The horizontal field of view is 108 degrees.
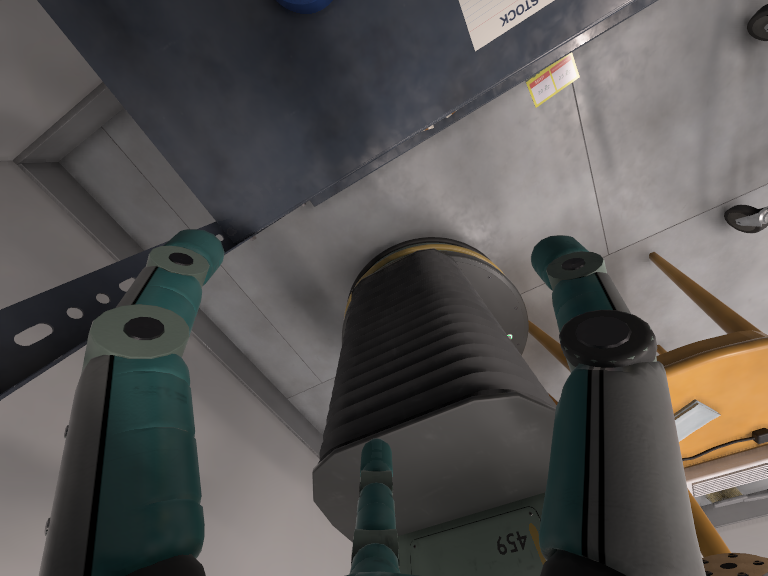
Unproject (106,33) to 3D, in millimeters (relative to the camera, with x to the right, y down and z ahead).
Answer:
(-358, -328, 361)

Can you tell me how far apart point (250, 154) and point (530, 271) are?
93.2 centimetres

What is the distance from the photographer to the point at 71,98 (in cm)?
66.0

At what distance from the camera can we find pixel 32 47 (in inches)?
19.91

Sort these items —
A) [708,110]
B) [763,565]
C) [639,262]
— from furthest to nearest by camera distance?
[639,262] → [708,110] → [763,565]

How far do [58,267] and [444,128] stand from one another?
106.4 centimetres

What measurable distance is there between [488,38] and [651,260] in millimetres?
1016

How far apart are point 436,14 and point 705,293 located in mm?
970

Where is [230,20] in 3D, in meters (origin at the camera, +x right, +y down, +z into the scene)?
(-0.196, -0.341, 0.357)

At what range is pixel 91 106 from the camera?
0.698 m

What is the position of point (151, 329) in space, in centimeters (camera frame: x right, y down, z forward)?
(-5.3, 1.0, 6.4)

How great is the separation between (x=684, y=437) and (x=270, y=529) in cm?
119.6

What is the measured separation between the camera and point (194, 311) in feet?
0.270

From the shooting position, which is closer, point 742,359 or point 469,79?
point 469,79

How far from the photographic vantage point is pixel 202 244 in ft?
0.334

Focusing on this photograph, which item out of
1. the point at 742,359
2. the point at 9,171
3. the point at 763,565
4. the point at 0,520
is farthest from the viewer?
the point at 9,171

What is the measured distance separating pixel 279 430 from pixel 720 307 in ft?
4.760

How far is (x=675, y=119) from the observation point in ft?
2.618

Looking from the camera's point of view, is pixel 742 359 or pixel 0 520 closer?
pixel 0 520

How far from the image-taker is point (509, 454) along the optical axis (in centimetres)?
30.3

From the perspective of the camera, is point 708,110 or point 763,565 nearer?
point 763,565

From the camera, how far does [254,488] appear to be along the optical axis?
93.2 centimetres

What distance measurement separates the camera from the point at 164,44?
36.7 cm
